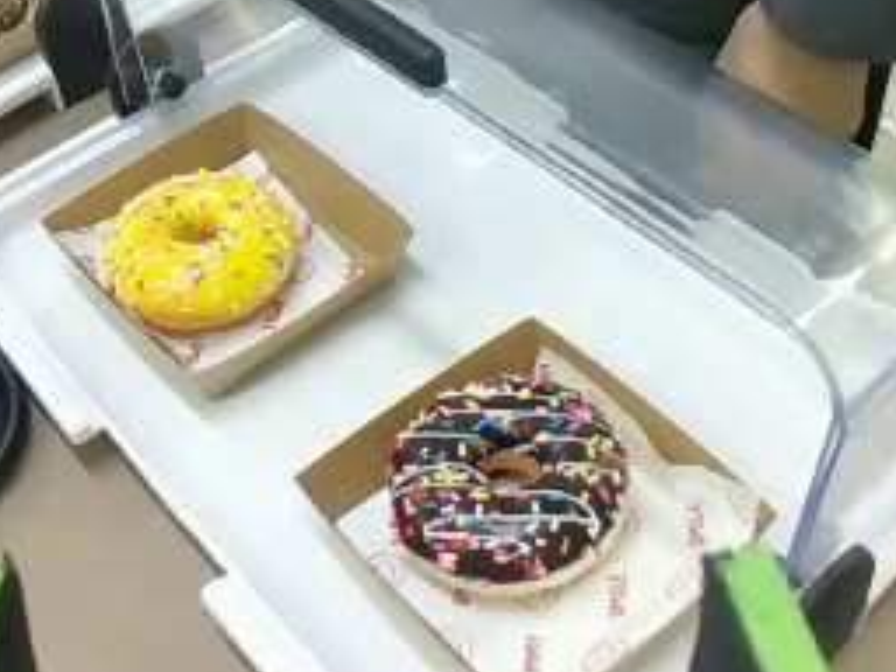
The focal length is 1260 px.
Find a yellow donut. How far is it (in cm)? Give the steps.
Location: (208, 239)
Opposite edges: (110, 264), (291, 238)
Apparent size = √((291 − 110)² + (264 − 238)²) = 183 px
Real size ≈ 8.5 cm
Depth = focal length × real size / apparent size = 1260 × 8.5 / 183 = 58.5 cm
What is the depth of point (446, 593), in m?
0.464
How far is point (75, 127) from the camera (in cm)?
72.7
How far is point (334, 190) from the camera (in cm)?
62.2
